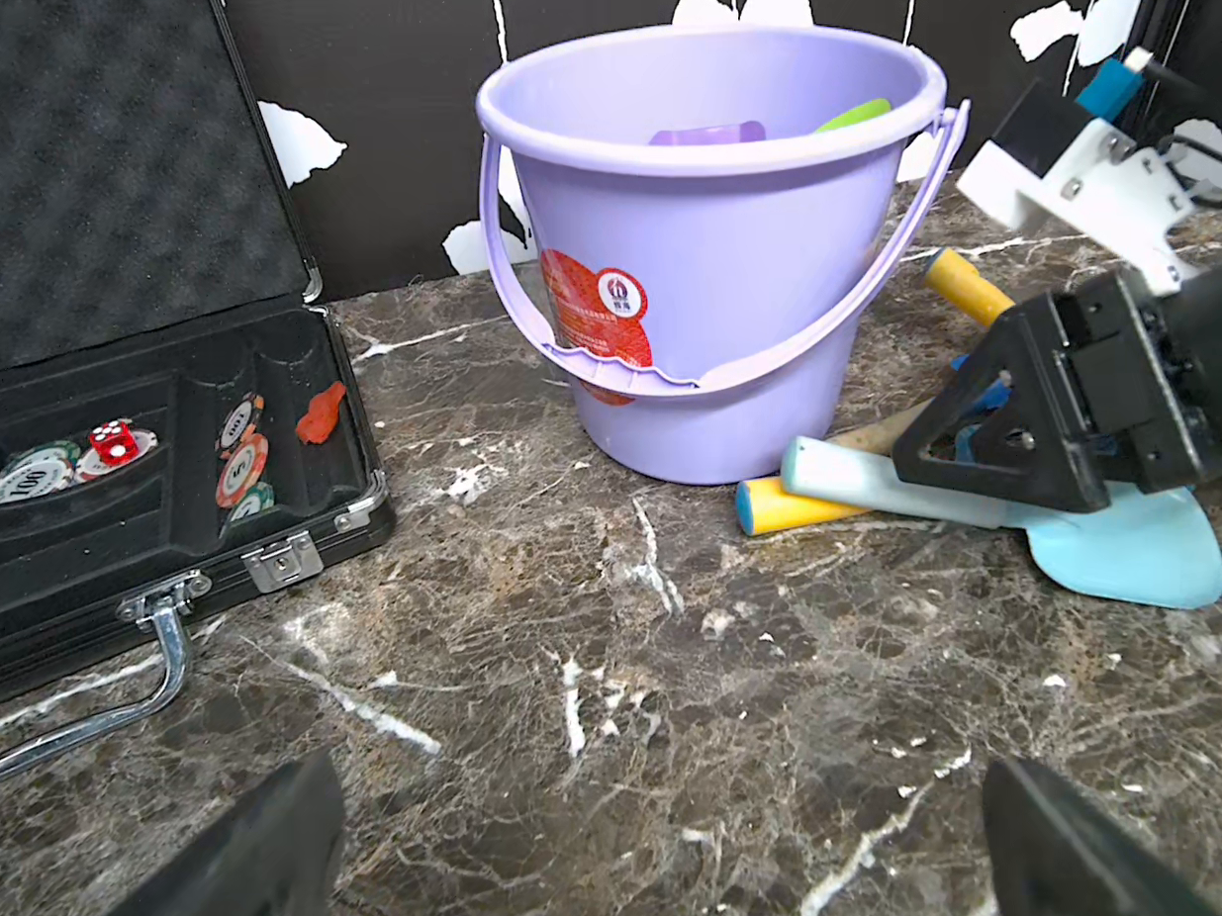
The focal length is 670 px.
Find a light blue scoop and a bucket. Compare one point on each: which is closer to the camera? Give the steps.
Light blue scoop: at (1131, 544), depth ≈ 30.8 cm
Bucket: at (710, 277), depth ≈ 26.7 cm
Compare the depths: 26.7 < 30.8
Closer: bucket
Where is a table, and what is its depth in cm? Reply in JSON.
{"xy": [651, 638], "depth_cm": 29.2}
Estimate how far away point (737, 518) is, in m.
0.342
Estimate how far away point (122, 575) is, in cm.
28.1
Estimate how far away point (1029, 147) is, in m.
0.249
